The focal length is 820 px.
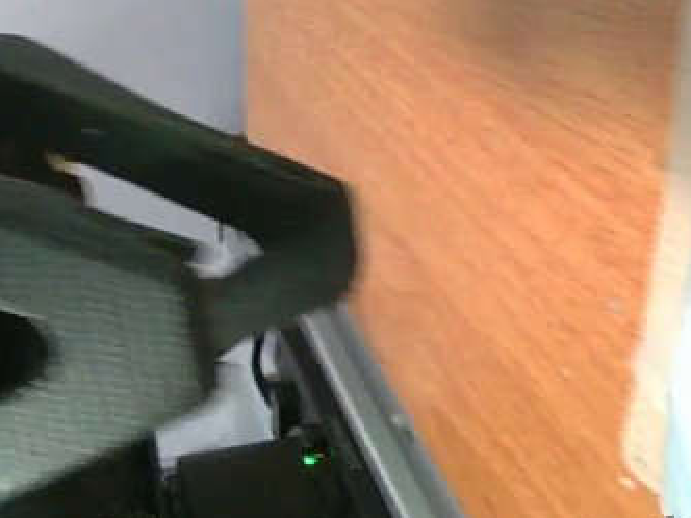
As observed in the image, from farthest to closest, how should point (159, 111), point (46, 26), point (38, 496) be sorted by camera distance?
point (46, 26), point (38, 496), point (159, 111)

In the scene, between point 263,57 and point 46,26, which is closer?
point 263,57

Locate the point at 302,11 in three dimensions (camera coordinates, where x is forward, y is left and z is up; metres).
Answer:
(0.348, 0.017, 0.104)

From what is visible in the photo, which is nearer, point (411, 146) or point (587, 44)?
point (587, 44)

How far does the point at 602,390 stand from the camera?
0.16m

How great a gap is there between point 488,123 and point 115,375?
138 mm

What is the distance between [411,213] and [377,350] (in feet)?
0.22

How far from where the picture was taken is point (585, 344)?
16.4cm

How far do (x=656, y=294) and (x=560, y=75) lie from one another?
0.05m

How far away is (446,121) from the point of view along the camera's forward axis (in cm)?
22.0

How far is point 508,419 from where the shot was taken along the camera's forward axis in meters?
0.20

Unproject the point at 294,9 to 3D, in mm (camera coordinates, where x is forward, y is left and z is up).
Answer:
(359, 22, 108)

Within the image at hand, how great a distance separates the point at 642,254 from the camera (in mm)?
143

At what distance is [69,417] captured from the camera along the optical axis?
0.08 metres

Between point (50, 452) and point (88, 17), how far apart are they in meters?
0.49

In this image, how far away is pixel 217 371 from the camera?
0.08 m

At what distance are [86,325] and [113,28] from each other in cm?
49.4

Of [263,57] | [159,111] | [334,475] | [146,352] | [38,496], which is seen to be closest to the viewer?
[146,352]

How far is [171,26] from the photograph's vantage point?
21.25 inches

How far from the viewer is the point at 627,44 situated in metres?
0.14

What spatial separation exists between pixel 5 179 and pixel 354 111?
0.716 ft

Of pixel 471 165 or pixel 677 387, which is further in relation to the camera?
pixel 471 165

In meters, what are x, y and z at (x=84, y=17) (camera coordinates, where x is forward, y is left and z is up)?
(0.523, 0.161, 0.150)
